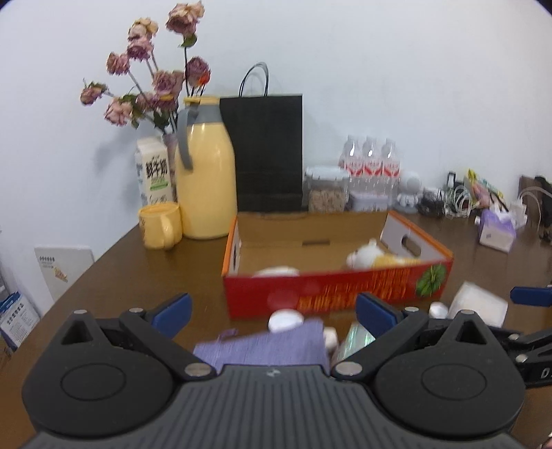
Which is the more faraway one, the point at (x=454, y=207) or the point at (x=142, y=30)?
[A] the point at (x=142, y=30)
[B] the point at (x=454, y=207)
B
I'm checking: the black paper bag at (x=265, y=152) further than 1.3 m from the camera?
[A] No
[B] Yes
A
How far off is the purple cloth at (x=265, y=345) from whoever took this picture?
[A] 0.159 m
[B] 0.239 m
[C] 0.071 m
[D] 0.106 m
B
Tell me how far into the scene the milk carton at (x=153, y=173) sits, measured from the camera.
[A] 0.094 m
[B] 0.173 m
[C] 0.582 m
[D] 0.317 m
C
